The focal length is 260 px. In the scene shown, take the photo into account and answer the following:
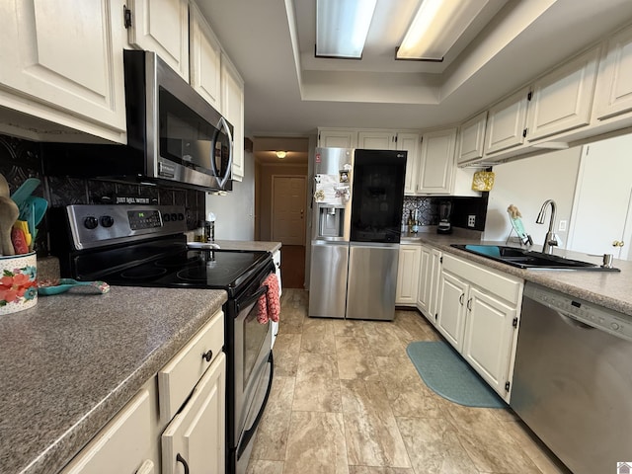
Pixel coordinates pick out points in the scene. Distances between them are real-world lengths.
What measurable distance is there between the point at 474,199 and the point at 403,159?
1.00 meters

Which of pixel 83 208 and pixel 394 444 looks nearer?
pixel 83 208

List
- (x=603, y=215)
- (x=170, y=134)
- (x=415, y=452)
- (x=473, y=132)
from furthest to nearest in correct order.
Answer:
1. (x=473, y=132)
2. (x=603, y=215)
3. (x=415, y=452)
4. (x=170, y=134)

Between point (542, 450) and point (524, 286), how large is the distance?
81 centimetres

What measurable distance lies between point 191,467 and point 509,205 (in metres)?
3.01

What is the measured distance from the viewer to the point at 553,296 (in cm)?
127

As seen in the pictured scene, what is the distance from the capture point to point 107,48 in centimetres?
77

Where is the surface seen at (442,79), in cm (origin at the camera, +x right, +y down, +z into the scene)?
(107, -133, 222)

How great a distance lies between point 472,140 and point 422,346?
1.97 m

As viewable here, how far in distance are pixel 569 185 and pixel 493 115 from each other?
866 millimetres

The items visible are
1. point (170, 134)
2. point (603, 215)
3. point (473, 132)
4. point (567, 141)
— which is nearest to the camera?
point (170, 134)

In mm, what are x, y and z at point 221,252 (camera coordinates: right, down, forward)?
(-578, 94, 1611)

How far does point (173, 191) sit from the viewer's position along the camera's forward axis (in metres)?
1.66

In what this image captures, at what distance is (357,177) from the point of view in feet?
8.60

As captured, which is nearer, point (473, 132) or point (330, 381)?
point (330, 381)

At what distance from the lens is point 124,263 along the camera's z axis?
1121mm

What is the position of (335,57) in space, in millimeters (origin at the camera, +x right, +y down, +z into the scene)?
(144, -1336, 1961)

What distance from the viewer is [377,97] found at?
7.56 feet

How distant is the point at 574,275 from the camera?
4.47 feet

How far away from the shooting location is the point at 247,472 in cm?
117

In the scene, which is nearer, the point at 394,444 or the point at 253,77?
the point at 394,444

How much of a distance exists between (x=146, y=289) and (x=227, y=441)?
2.08ft

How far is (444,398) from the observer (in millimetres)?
1646
